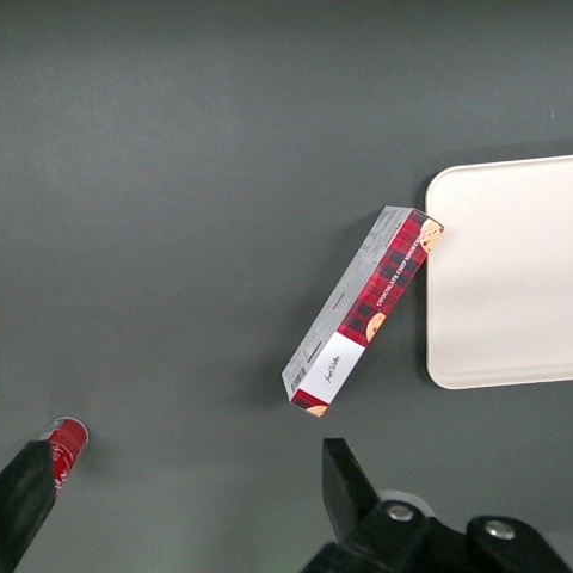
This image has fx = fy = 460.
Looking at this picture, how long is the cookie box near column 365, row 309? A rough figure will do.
23 centimetres.
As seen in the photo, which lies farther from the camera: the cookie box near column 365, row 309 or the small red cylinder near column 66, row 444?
The small red cylinder.
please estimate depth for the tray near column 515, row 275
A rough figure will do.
54 centimetres.
